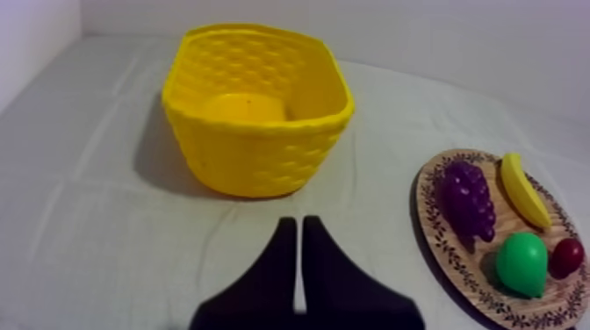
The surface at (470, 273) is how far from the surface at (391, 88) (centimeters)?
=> 42.5cm
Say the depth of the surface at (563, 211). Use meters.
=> 0.458m
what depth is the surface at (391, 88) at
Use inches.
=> 25.9in
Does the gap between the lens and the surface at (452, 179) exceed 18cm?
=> yes
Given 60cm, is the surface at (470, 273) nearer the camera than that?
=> yes
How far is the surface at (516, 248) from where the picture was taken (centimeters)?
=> 32.0cm
